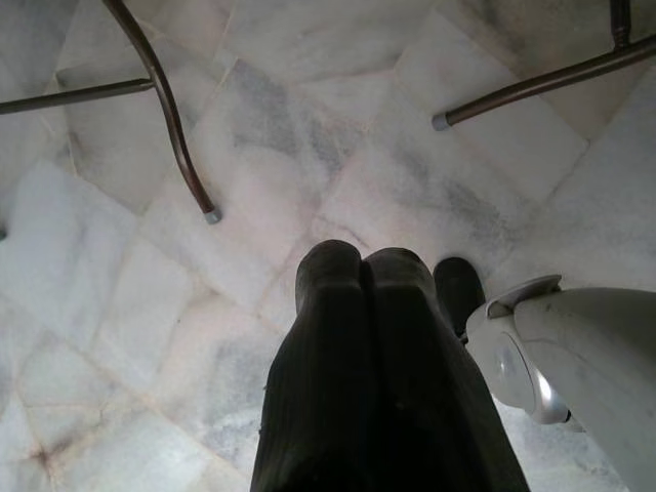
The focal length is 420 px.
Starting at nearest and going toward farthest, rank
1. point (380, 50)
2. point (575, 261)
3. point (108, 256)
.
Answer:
point (575, 261), point (380, 50), point (108, 256)

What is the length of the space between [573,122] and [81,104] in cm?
83.9

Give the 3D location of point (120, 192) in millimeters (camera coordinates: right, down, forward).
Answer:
(-376, -96, 752)

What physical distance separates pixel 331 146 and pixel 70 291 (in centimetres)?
55.7

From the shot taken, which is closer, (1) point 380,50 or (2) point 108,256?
(1) point 380,50

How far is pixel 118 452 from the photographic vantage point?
2.487ft

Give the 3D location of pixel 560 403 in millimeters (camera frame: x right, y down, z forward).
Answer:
(142, 97, 255)

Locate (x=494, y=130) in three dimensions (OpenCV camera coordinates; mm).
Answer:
(243, -169, 614)

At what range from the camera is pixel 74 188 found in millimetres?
778

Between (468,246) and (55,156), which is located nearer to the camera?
(468,246)

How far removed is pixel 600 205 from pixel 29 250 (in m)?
0.986

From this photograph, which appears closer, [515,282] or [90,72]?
[515,282]

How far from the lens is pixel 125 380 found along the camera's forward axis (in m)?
0.753

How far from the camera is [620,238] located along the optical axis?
1.909 feet

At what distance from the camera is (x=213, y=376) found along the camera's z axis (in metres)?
0.712

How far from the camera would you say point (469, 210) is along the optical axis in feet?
2.040

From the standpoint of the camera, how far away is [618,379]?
0.177m

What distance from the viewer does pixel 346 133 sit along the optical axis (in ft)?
2.161

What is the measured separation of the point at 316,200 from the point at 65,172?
49.3 cm

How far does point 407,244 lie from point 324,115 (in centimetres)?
24.3

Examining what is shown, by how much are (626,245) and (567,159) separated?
0.145 meters

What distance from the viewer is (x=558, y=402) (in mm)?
257

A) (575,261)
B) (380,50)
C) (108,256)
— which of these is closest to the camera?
(575,261)
